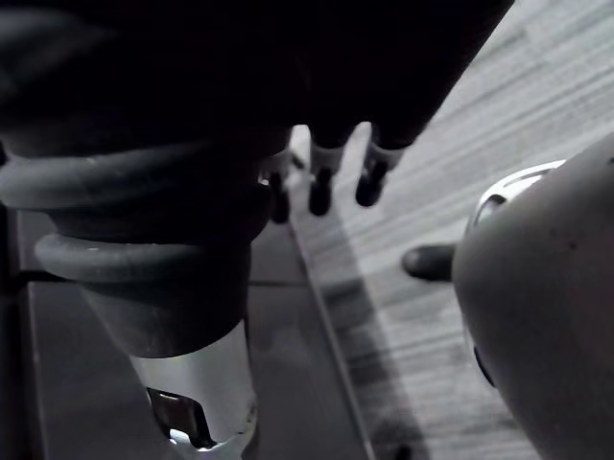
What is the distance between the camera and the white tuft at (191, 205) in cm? The camera can't see the white tuft from here.
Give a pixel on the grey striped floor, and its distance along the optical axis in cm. (536, 96), 47.5 centimetres
